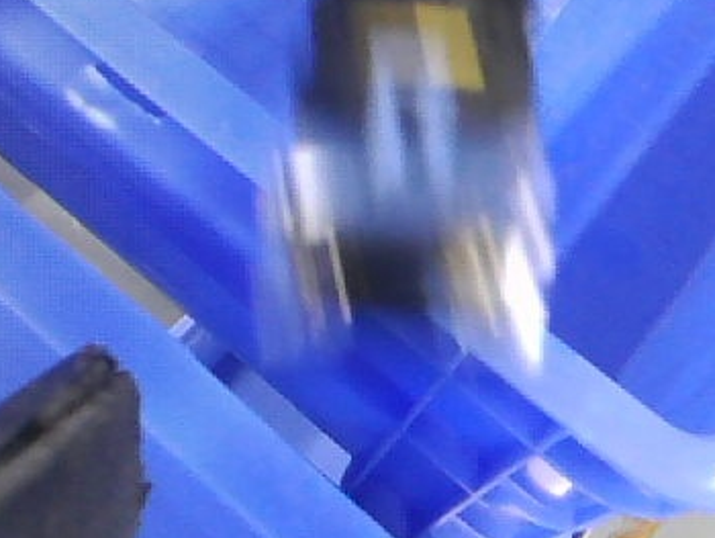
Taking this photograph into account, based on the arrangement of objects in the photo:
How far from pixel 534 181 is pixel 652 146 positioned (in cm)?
28.4

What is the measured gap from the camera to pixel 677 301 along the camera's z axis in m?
0.392

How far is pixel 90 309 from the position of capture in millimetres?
208

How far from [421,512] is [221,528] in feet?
0.338

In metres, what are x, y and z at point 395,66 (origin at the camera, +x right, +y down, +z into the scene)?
(0.006, -0.034, 0.169)

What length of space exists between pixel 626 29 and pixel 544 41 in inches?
1.72

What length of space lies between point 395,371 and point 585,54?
0.257 metres

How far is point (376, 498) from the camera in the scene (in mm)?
316

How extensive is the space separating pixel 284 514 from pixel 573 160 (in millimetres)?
269

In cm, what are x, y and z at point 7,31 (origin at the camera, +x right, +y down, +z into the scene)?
(-8.3, -5.7, 24.6)

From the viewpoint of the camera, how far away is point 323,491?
20.0 cm

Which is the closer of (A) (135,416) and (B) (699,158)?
(A) (135,416)

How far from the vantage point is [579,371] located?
0.205 m

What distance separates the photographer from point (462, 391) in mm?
236

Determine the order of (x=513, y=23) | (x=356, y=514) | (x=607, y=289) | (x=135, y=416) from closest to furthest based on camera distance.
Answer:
(x=135, y=416)
(x=513, y=23)
(x=356, y=514)
(x=607, y=289)

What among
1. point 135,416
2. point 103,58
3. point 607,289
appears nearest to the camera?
point 135,416

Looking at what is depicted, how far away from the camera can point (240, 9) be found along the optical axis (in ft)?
1.391

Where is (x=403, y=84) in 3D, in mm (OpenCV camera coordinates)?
(8, -31, 169)

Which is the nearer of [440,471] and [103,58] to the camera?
[103,58]

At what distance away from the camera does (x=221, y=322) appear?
0.955 ft

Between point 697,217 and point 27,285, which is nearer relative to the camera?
point 27,285

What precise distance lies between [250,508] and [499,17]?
0.103 metres

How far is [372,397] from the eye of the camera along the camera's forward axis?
26.9cm
